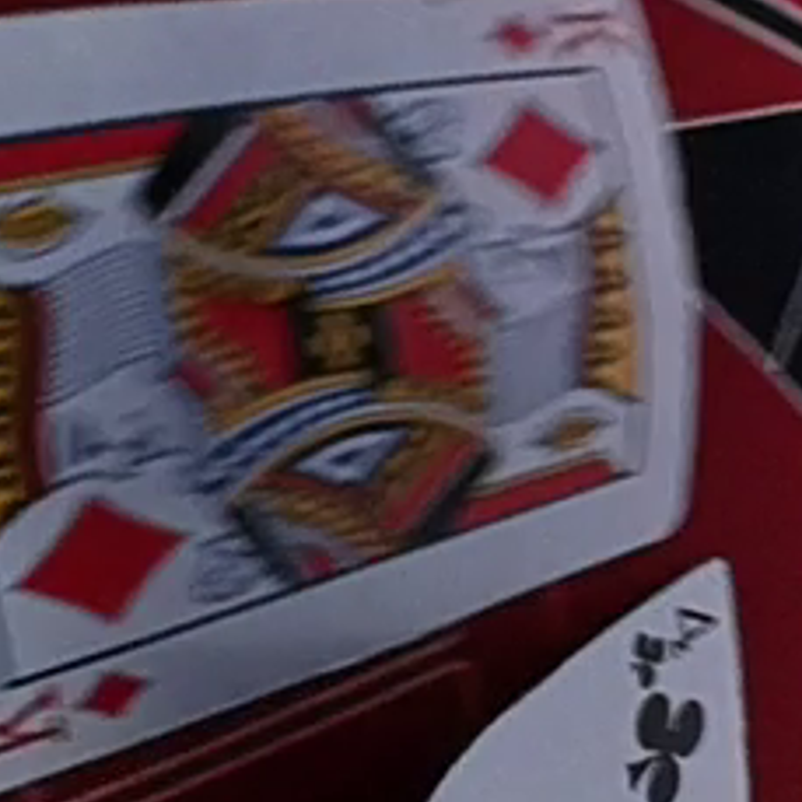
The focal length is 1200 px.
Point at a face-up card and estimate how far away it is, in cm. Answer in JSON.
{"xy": [250, 337], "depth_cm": 10.0}
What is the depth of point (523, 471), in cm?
11.8
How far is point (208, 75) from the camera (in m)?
0.096
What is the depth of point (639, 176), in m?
0.123
